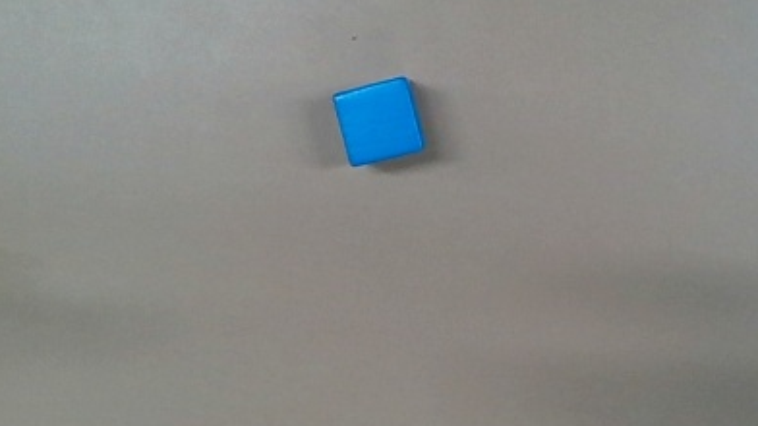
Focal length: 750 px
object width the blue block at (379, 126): 5.2 cm.
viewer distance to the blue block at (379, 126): 48.9 cm.
